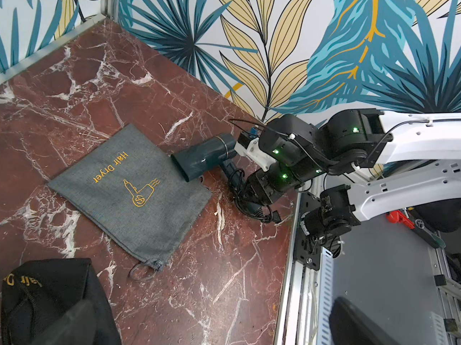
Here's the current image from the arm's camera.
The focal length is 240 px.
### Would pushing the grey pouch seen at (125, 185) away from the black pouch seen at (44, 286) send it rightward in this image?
Yes.

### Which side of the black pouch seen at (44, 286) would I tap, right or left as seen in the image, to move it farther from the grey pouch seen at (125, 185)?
Right.

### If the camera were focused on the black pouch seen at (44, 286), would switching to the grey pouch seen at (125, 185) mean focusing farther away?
Yes.

